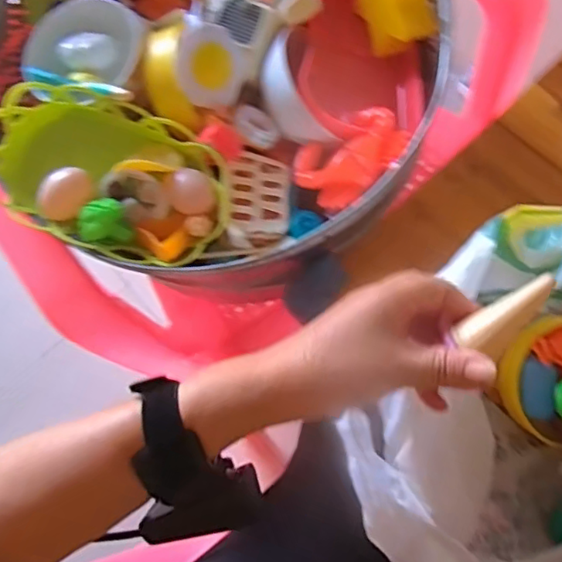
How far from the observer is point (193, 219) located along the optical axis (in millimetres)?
469

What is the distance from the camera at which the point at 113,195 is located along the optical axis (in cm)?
47.9

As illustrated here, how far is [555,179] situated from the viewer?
54.6 centimetres

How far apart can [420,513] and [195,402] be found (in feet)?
0.614

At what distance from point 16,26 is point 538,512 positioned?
619 mm

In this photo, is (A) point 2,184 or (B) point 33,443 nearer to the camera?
(B) point 33,443

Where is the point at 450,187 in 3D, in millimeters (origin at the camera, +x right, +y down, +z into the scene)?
(165, -91, 549)

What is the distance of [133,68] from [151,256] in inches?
6.23

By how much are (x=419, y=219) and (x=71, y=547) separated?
389mm

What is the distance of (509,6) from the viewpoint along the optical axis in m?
0.544

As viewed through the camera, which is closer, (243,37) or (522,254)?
(522,254)

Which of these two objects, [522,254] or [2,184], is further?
[2,184]

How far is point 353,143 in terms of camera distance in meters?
0.479

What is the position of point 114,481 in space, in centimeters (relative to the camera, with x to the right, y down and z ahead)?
(-8.9, 10.8, 33.4)

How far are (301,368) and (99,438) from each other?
114 mm

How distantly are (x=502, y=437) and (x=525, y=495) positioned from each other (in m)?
0.047

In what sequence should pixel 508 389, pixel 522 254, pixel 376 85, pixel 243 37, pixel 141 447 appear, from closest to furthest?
1. pixel 141 447
2. pixel 522 254
3. pixel 508 389
4. pixel 243 37
5. pixel 376 85

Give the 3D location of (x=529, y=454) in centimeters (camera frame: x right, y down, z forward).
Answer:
(19.6, 13.4, 45.1)

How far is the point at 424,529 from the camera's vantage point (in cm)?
40.7

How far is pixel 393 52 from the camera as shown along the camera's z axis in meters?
0.543

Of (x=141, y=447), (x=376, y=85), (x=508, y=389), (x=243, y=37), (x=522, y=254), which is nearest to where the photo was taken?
(x=141, y=447)

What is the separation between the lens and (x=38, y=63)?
52.1 cm

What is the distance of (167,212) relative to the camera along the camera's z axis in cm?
48.2
